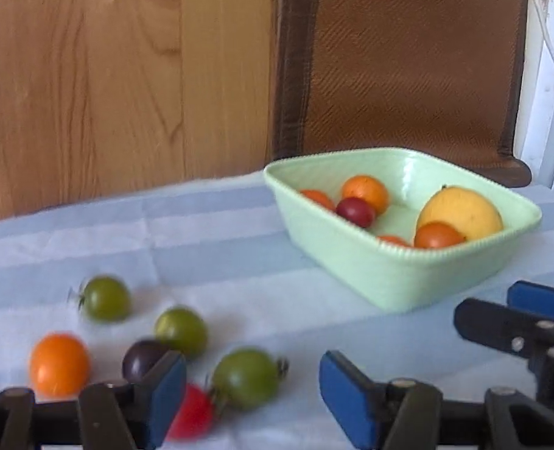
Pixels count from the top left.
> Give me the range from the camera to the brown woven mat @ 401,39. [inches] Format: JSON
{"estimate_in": 18.2}
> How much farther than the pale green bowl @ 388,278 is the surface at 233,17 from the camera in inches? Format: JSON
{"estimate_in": 5.8}
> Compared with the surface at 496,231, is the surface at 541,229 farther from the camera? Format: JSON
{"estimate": true}
